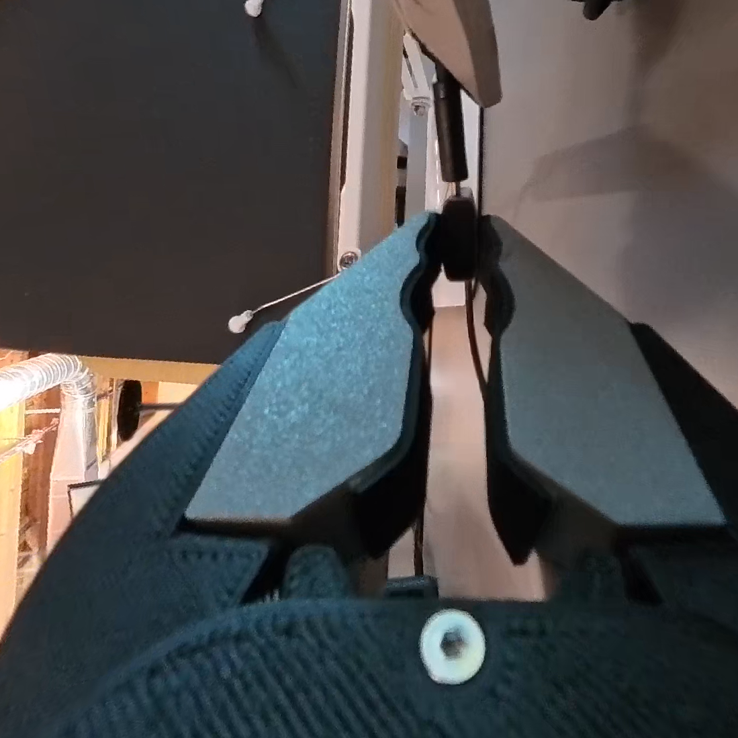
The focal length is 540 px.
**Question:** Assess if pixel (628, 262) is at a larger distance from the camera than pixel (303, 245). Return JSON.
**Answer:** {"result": false}

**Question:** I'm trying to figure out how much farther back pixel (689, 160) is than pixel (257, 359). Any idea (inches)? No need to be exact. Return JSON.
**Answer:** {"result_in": 2}

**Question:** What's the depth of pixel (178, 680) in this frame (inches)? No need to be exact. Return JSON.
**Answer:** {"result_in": 2}

